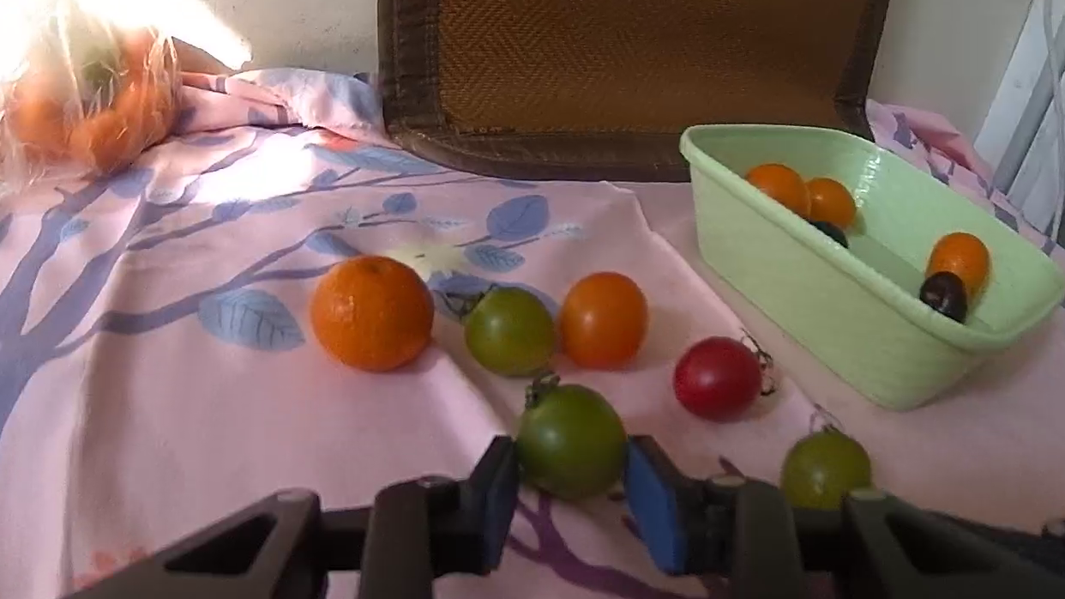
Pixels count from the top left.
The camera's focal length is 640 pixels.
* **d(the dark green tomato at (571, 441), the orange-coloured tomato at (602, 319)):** 61 mm
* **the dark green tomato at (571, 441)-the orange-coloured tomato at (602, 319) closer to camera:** The dark green tomato
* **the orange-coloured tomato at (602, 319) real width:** 29 mm
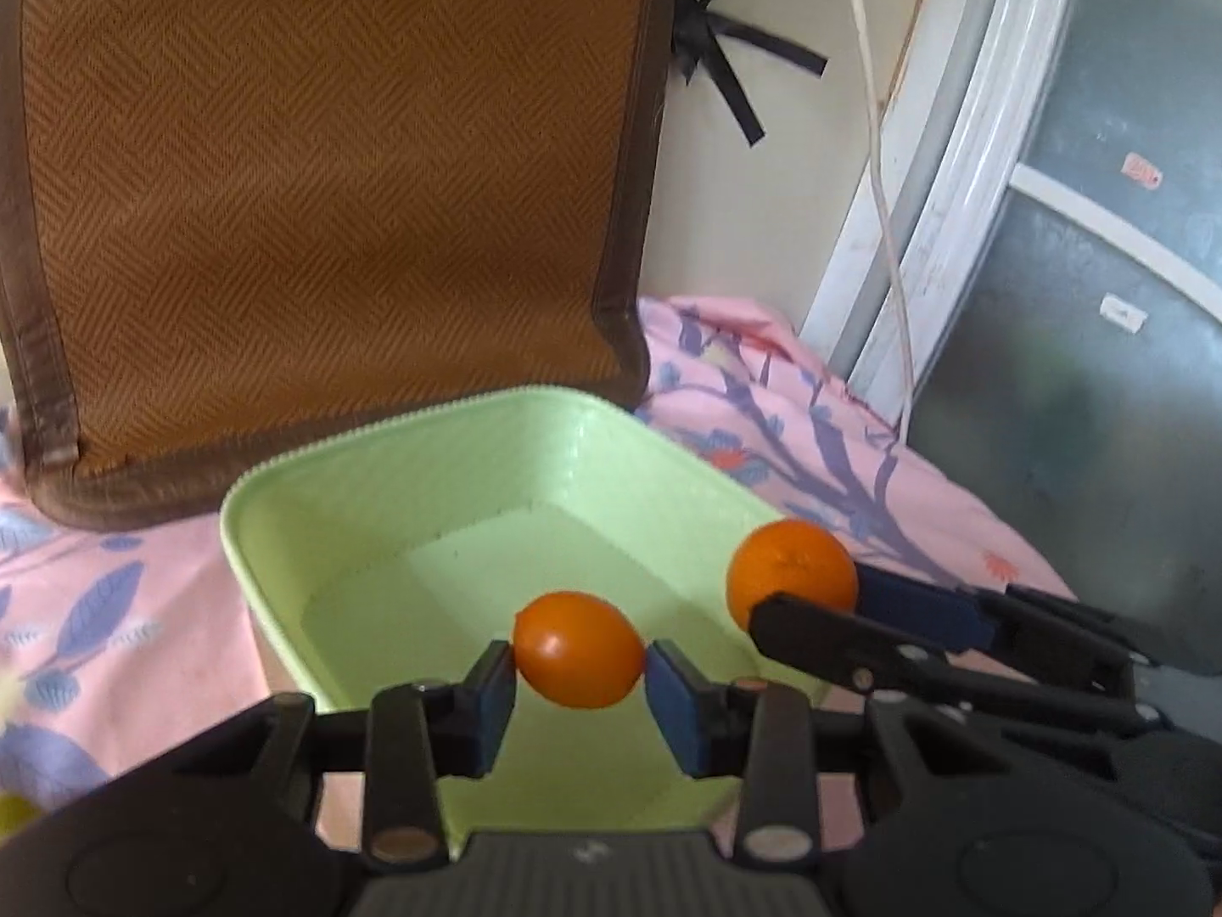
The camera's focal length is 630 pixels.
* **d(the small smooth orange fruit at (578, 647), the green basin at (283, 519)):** 119 mm
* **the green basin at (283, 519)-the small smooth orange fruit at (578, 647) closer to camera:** The small smooth orange fruit
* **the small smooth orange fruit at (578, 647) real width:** 29 mm
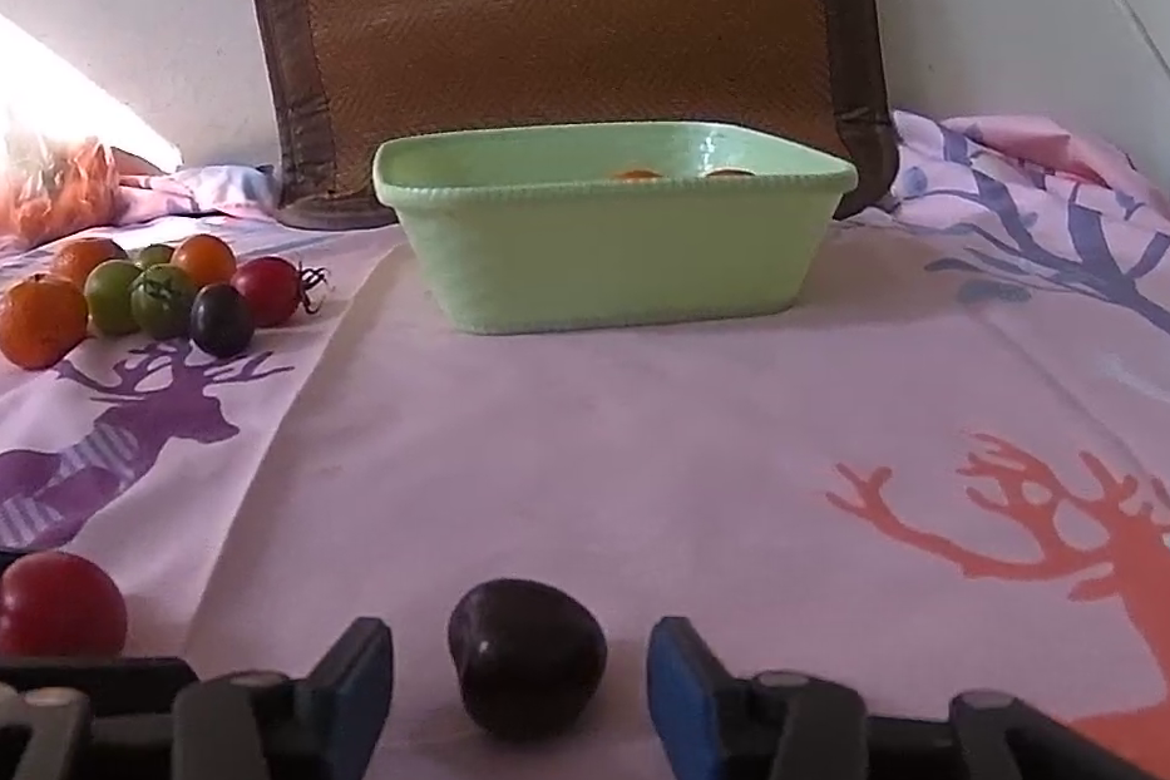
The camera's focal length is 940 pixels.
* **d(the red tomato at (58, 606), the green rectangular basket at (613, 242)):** 202 mm
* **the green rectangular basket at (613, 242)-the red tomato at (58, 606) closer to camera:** The red tomato
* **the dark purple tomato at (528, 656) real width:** 24 mm
